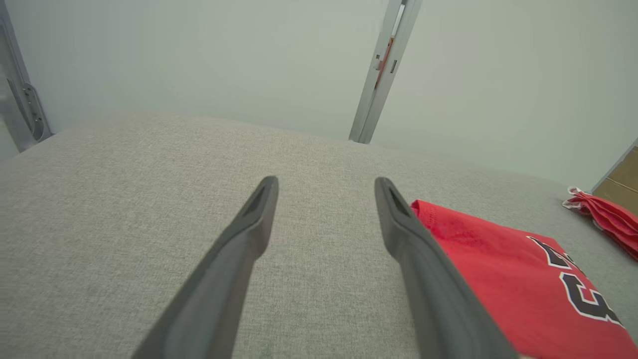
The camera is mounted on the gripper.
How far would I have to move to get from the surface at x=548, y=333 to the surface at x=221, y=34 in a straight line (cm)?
Approximately 79.1cm.

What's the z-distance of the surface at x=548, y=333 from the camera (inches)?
7.1in, roughly.

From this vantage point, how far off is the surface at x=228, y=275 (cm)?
Its depth is about 6.3cm.

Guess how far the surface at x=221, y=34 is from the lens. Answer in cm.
The camera is 62.3cm from the surface at x=221, y=34.

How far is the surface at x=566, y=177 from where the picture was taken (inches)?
It's 35.0in away.

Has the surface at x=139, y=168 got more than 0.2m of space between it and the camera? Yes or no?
Yes.

